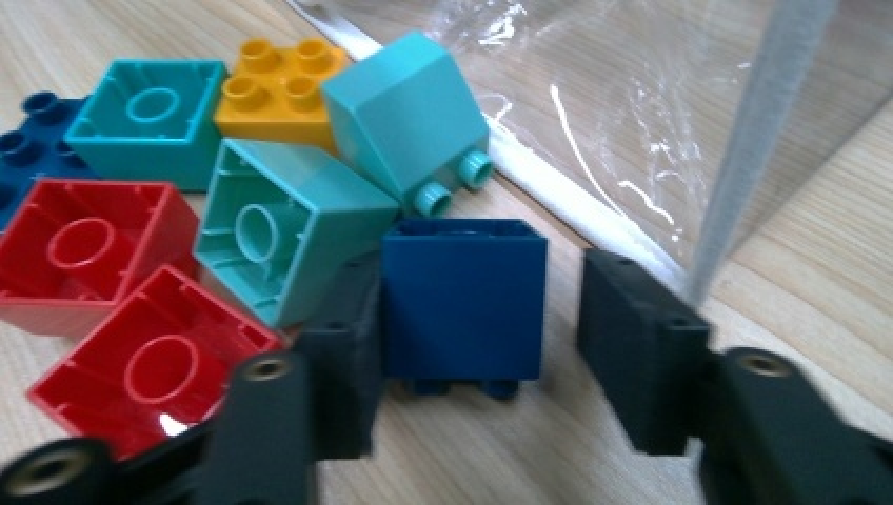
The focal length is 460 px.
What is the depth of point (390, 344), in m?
0.082
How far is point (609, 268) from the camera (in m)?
0.084
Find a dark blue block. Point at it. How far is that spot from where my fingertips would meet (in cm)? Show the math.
Where the fingertips would meet: pixel (482, 279), depth: about 11.2 cm
Dark blue block: pixel (464, 266), depth: about 7.8 cm
Forward = object depth - fingertip depth = 7.8 - 11.2 = -3.4 cm
Right of the fingertips: about -0.6 cm
Down from the fingertips: about -0.4 cm
Straight-line distance = sqrt(forward^2 + right^2 + down^2) = sqrt((-3.4)^2 + (-0.6)^2 + (-0.4)^2) = 3.5 cm
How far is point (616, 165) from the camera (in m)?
0.135
